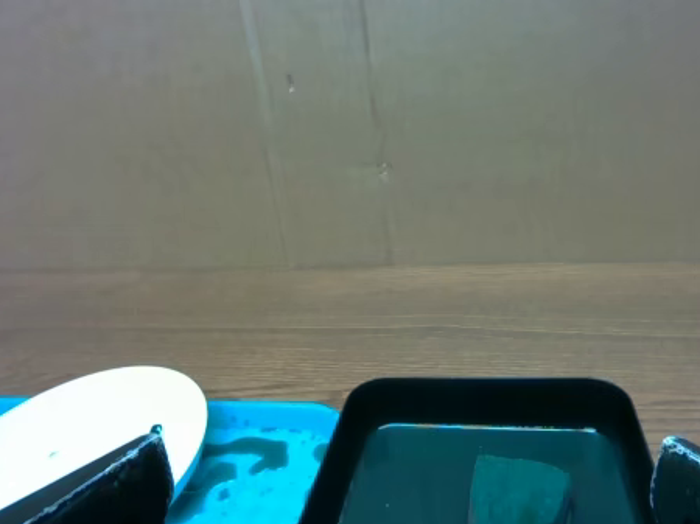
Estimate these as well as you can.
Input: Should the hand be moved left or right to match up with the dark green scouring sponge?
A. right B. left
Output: A.
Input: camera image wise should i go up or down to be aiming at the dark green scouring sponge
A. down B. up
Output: A.
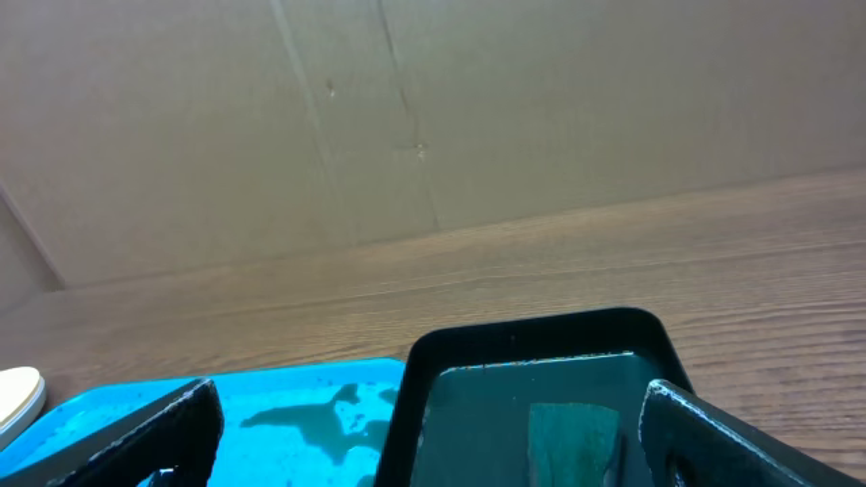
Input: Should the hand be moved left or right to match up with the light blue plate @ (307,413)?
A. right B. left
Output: B.
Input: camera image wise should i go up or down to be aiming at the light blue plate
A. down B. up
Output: A.
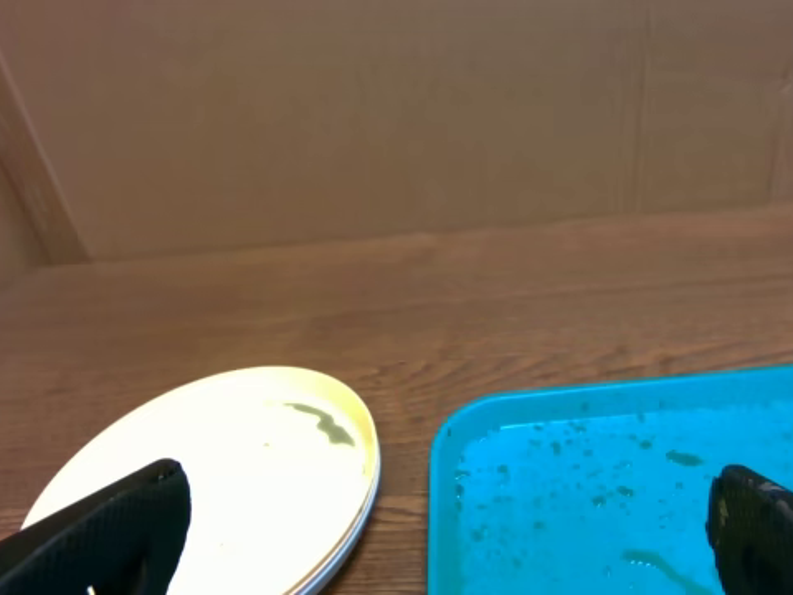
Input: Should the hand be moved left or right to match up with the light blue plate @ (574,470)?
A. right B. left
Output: A.
